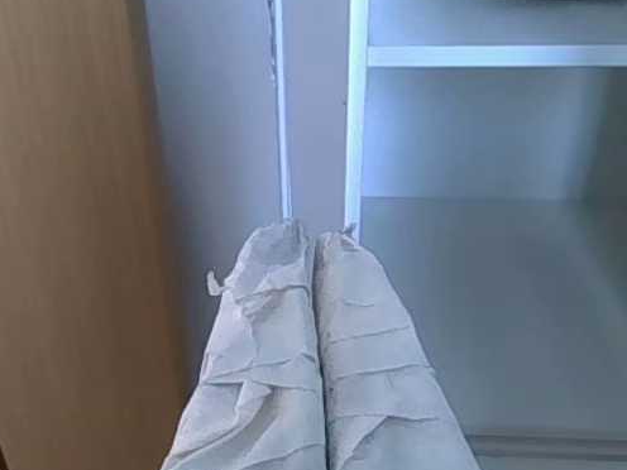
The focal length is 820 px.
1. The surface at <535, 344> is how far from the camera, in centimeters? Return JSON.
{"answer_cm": 108.2}
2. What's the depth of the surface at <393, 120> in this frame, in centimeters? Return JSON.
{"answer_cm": 125.7}
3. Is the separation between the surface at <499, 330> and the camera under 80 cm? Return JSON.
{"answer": false}
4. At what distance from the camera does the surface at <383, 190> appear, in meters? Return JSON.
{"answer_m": 1.333}
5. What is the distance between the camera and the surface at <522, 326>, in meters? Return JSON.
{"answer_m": 1.108}
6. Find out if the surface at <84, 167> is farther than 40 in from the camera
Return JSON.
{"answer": false}
